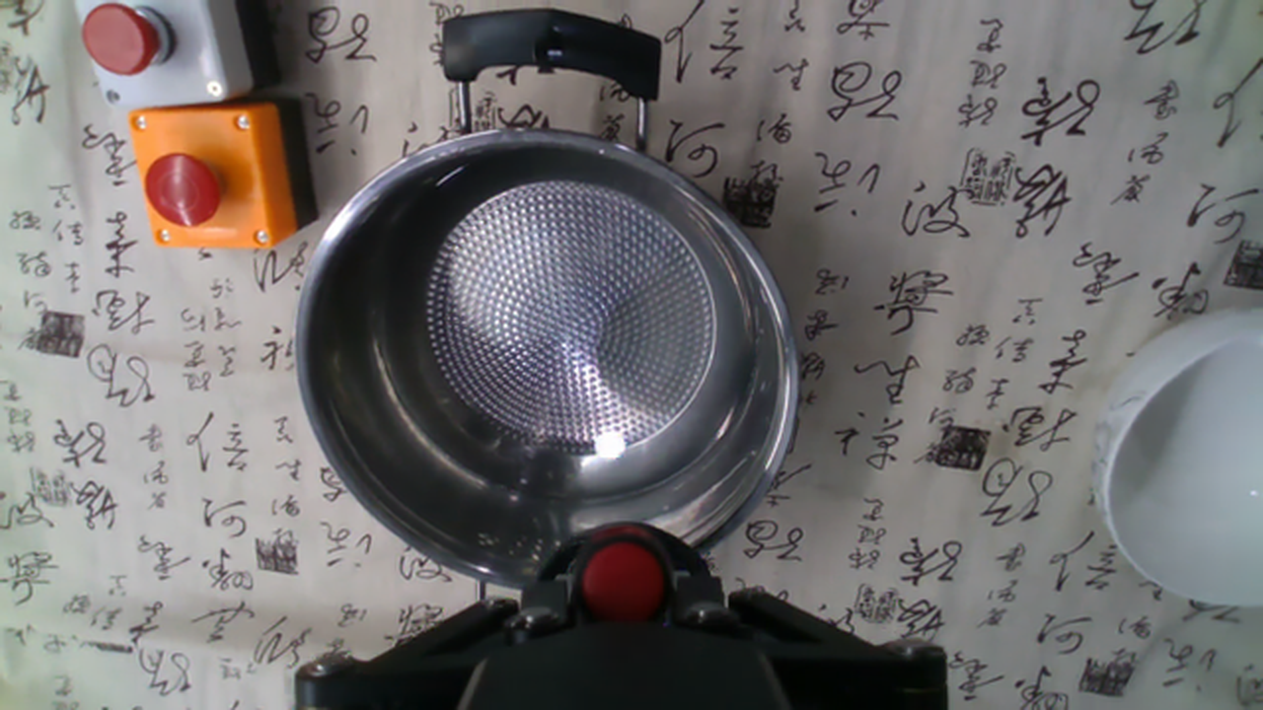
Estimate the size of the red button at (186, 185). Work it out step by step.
Real size: about 3.7 cm
Opposite edges: (159, 213), (205, 166)
Size in pixels = sqrt((205 - 159)^2 + (213 - 166)^2) = 66 px
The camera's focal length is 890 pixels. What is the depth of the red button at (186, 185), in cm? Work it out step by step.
Distance = focal length * real size / size in pixels = 890 * 3.7 / 66 = 49.9 cm
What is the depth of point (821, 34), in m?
0.50
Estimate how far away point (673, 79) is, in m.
0.52
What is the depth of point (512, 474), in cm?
60.3
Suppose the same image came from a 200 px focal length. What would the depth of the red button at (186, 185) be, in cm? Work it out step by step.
Distance = focal length * real size / size in pixels = 200 * 3.7 / 66 = 11.2 cm
